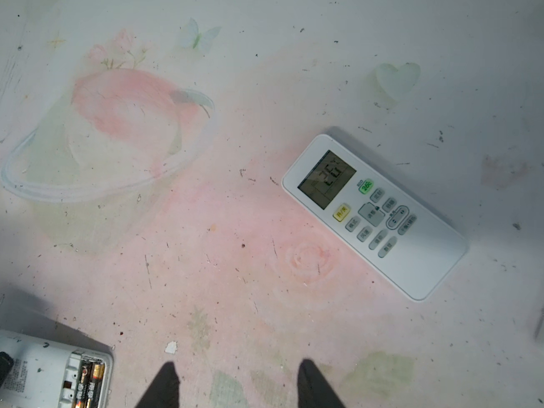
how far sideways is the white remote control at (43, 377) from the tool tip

Left 17.5 cm

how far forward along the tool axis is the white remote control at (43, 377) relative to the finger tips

11.1 cm

